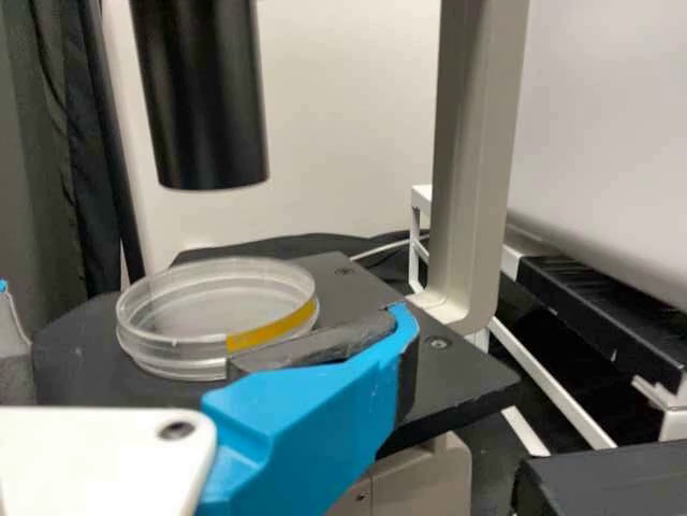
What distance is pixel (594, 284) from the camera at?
about 34.9 cm
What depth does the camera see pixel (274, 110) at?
about 90.3 cm
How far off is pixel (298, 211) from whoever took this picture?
about 97.7 cm
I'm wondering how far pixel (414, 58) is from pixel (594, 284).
about 68.9 cm
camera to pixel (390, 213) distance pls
about 101.0 cm
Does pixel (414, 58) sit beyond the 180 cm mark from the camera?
no
